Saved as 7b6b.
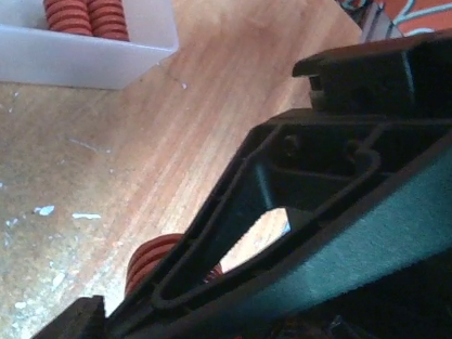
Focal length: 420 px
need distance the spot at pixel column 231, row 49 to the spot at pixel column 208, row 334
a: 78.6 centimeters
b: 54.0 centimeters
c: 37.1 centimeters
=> c
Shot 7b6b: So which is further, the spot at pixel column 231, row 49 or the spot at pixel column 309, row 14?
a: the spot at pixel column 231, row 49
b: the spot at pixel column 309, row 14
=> b
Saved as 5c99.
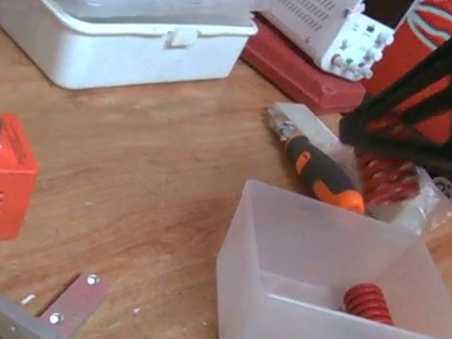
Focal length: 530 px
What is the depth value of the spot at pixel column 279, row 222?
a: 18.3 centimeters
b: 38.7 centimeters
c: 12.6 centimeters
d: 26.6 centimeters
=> b
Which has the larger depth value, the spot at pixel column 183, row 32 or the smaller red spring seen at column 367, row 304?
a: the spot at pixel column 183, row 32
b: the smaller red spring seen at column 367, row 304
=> a
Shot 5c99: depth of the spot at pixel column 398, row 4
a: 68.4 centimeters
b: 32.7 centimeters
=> a
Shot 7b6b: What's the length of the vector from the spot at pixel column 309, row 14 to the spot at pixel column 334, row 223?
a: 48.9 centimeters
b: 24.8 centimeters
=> a
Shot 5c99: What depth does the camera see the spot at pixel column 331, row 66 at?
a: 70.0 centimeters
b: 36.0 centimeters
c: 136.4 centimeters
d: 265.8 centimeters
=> a
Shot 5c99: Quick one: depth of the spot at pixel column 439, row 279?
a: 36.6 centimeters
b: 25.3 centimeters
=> a
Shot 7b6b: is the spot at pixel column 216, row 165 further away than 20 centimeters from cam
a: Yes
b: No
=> a
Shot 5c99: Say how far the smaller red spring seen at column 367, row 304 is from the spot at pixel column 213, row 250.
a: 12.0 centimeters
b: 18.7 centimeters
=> a
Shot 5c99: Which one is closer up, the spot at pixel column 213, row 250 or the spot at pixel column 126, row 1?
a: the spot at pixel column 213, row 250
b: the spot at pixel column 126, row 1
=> a
